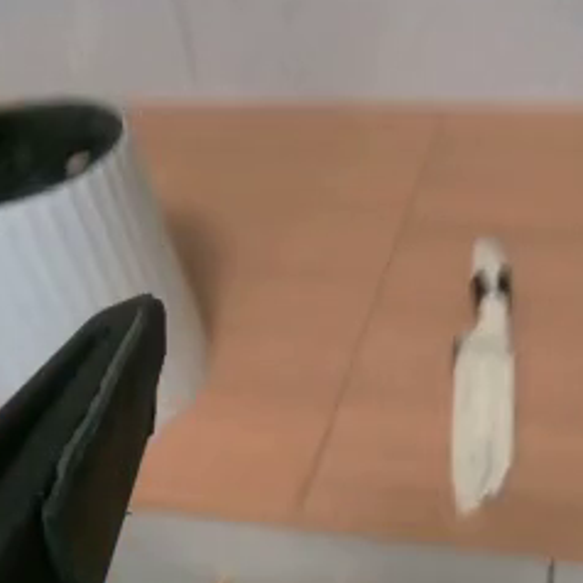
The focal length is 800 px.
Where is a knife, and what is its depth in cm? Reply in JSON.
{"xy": [486, 395], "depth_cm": 55.1}
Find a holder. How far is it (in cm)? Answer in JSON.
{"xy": [52, 238], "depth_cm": 45.1}
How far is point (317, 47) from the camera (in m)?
0.94
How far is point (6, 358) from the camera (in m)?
0.49
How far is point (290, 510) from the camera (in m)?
0.51
